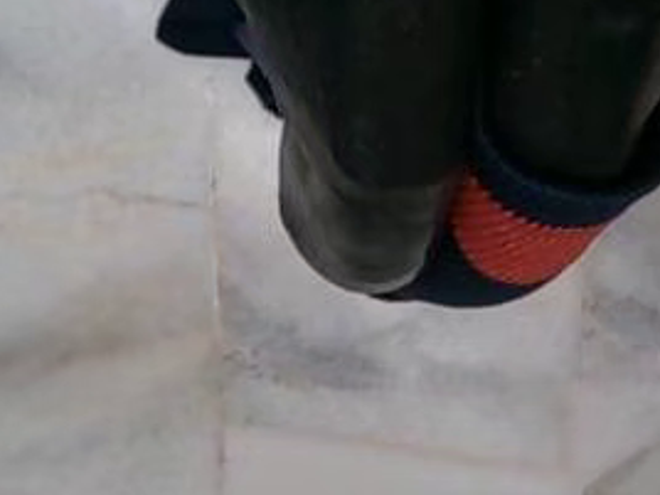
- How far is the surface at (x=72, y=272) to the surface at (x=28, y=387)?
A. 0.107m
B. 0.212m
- A
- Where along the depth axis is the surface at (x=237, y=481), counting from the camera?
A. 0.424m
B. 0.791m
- B
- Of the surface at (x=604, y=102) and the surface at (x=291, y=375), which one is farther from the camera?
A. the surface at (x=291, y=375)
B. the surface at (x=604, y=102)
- A
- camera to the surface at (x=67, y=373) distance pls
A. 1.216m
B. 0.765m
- B
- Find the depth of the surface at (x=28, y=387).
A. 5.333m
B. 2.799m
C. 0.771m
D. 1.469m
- C
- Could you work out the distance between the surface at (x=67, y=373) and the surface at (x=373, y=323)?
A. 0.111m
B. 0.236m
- B
